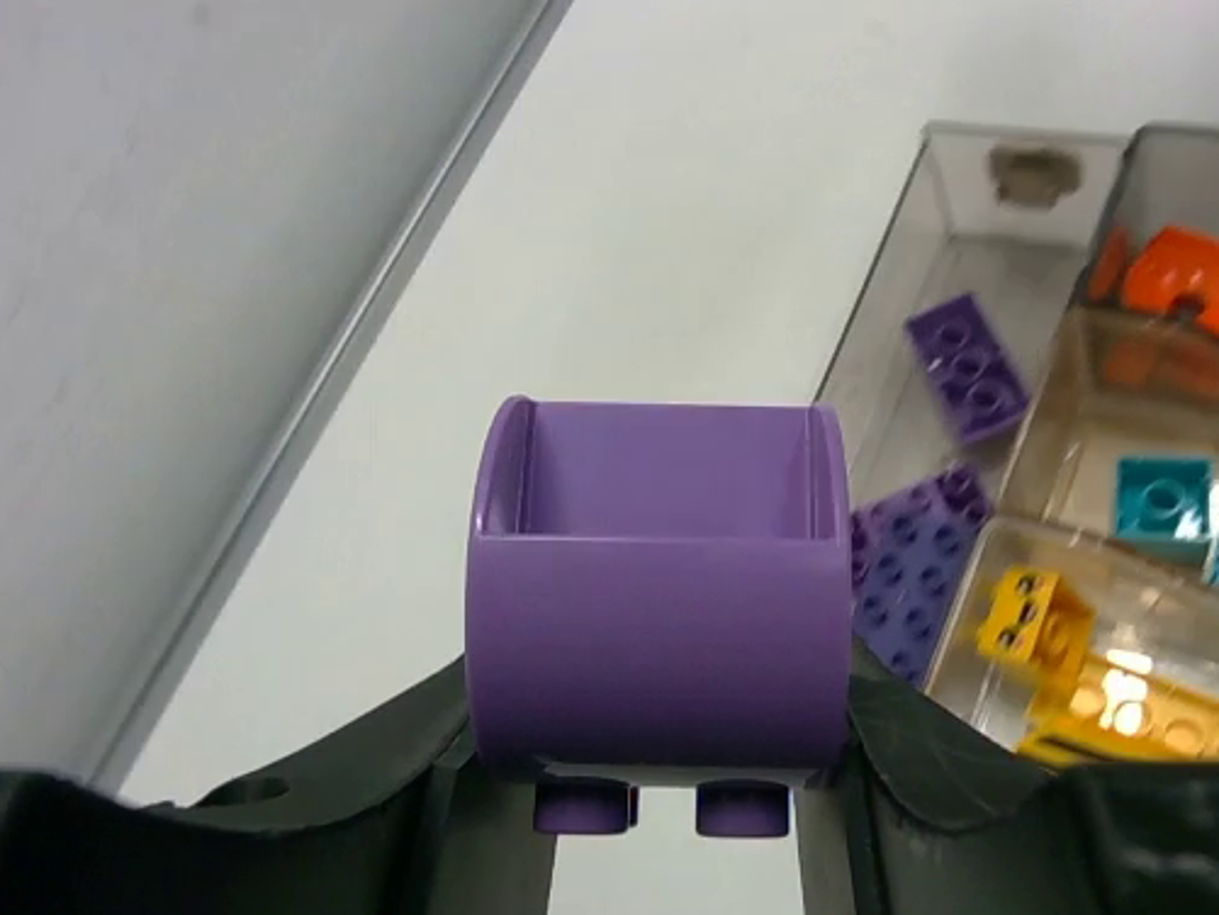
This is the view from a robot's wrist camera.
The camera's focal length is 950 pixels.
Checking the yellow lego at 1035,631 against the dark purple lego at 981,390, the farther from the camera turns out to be the dark purple lego.
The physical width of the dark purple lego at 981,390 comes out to 30 mm.
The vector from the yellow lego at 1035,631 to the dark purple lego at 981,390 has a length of 110 mm.
